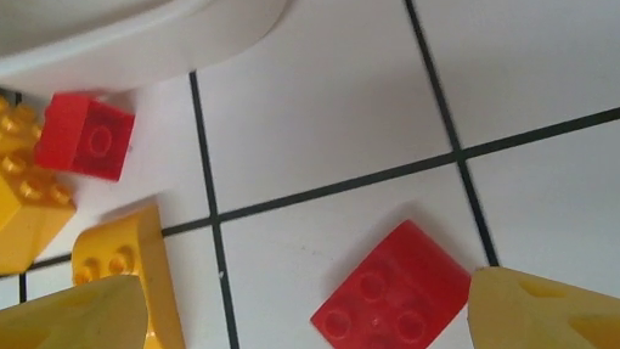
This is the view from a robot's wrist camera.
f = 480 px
If a visual-servo error is the red lego at 404,294's pixel position minus the yellow-orange brick at 128,243's, does the x part of that error point right or left? Right.
Suppose you stand behind the camera facing the same way. Which shoulder, right or left, is the yellow-orange brick at 128,243 farther from? Right.
